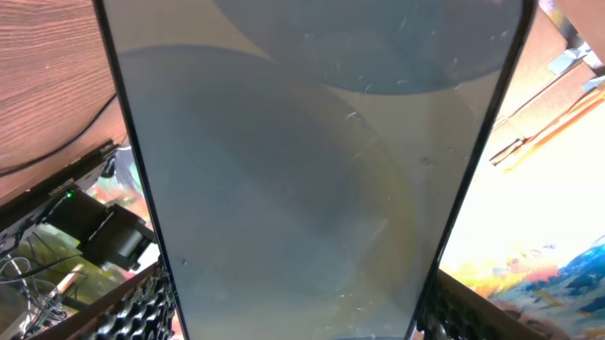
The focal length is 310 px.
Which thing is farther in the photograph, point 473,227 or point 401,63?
point 473,227

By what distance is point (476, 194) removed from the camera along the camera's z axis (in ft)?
3.367

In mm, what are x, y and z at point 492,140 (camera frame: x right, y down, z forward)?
(568, -92, 920)

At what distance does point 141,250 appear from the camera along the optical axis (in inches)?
18.43

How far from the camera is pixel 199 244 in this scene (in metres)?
0.081

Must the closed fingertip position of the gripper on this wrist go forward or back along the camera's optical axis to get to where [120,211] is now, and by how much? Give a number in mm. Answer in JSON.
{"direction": "forward", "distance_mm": 363}

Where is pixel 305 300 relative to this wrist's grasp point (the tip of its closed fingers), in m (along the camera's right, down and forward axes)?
(0.002, 0.004, -0.008)

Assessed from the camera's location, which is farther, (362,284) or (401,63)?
(362,284)

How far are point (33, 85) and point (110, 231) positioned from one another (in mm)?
230

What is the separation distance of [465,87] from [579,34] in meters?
0.877

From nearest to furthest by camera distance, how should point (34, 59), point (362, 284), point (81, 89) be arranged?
point (362, 284), point (34, 59), point (81, 89)

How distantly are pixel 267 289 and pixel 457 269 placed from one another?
1.341 meters

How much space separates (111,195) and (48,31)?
1.101 metres

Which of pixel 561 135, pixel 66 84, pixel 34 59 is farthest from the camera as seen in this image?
pixel 561 135

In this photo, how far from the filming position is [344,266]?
82mm

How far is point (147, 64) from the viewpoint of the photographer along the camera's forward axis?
61mm

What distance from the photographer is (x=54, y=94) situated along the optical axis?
1.077ft

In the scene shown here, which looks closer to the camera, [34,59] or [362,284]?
[362,284]

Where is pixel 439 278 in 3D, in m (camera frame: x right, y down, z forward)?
(0.037, 0.030, 0.084)

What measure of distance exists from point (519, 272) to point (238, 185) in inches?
58.02

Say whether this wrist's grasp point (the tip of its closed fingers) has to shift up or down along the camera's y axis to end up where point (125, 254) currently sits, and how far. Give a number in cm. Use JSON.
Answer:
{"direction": "down", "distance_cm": 9.0}

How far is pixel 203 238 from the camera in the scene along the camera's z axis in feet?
0.262

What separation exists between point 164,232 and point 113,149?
59.5 cm

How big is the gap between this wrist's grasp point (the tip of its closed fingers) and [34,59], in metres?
0.322

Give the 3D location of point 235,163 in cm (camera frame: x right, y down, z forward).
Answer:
(-1.6, -0.2, 7.1)

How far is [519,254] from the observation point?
1.149 meters

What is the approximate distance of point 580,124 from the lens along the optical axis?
0.858 meters
